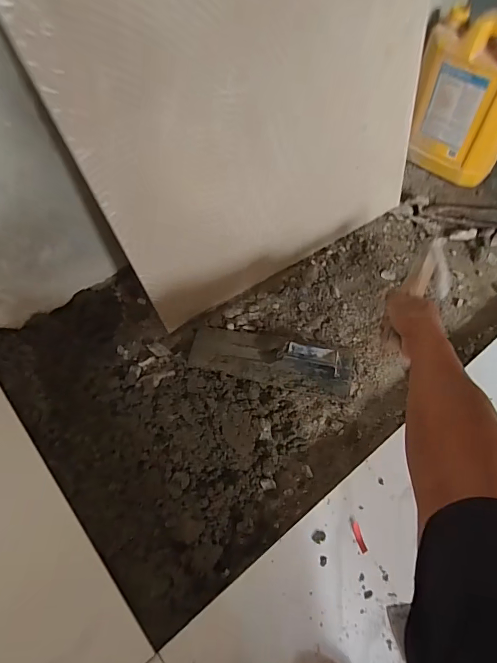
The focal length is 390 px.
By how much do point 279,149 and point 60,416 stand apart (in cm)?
57.2

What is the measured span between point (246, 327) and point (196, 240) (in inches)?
7.44

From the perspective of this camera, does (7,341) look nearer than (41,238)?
No

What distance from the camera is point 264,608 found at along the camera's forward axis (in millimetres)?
497

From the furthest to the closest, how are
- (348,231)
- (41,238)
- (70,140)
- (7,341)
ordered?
(348,231), (7,341), (41,238), (70,140)

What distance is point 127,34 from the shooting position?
18.96 inches

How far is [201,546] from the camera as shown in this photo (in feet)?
1.795

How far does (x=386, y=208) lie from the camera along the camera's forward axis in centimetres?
91.7

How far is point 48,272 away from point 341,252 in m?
0.586

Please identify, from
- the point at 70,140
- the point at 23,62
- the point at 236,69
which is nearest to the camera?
the point at 23,62

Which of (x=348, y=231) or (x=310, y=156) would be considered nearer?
(x=310, y=156)

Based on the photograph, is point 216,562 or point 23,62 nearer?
point 23,62

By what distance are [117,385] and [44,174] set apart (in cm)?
34.0

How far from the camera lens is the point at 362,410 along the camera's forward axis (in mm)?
678

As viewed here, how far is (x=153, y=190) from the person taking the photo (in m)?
0.608

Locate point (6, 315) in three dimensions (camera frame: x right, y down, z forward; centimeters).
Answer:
(-41.2, -2.3, 67.5)

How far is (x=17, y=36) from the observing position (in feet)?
1.449

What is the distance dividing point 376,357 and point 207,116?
0.486m

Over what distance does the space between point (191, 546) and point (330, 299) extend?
52.4 centimetres

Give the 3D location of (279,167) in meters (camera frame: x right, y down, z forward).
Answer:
(0.053, -0.276, 0.692)

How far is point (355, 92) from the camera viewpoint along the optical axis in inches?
26.39

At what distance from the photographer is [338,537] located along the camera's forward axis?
0.531 metres

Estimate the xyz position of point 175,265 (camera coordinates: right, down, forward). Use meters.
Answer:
(-0.128, -0.112, 0.697)
